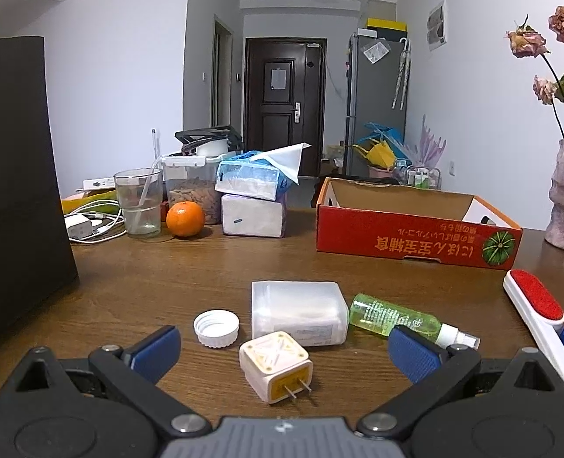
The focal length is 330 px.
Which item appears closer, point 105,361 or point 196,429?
point 196,429

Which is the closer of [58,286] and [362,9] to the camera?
[58,286]

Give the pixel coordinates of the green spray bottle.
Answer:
(396, 316)

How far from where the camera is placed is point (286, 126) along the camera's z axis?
466.1cm

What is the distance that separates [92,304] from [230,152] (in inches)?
14.45

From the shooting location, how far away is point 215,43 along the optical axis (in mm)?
3250

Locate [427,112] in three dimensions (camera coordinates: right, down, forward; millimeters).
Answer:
(1124, -916, 2249)

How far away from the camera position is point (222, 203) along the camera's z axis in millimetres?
513

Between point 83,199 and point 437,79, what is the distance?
2322mm

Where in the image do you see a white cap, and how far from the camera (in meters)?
(216, 328), 0.278 meters

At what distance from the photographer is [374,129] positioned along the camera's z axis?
259.2 cm

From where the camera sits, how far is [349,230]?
45.7 centimetres

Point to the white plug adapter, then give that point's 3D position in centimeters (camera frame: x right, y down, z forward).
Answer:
(276, 365), at (-0.4, 9.4, 21.3)

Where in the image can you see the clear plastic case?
(297, 316)

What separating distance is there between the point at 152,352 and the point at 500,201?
155.5cm

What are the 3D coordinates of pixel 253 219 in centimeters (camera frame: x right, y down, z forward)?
(-4.6, -1.5, 51.9)

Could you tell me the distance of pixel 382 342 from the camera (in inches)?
11.15

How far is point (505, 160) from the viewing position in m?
1.199

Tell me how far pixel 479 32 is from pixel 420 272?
5.465 ft

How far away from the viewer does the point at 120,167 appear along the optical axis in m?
2.740

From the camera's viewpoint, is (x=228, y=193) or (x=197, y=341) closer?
(x=197, y=341)
